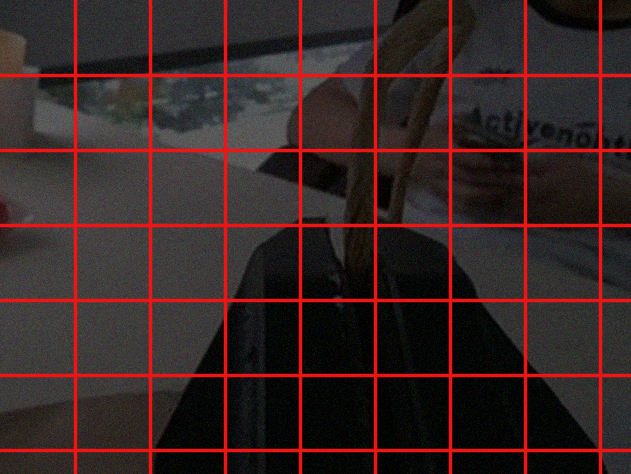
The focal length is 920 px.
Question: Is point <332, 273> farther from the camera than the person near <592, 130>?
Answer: No

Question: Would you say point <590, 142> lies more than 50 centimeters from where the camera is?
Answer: Yes

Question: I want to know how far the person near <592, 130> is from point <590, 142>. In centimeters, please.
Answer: 1.3 centimeters

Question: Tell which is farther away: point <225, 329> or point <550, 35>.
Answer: Point <550, 35>

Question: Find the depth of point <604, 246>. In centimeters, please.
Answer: 102.7 centimeters

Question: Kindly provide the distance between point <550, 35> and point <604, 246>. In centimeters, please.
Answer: 25.5 centimeters

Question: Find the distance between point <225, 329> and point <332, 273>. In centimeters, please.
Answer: 1.0 centimeters

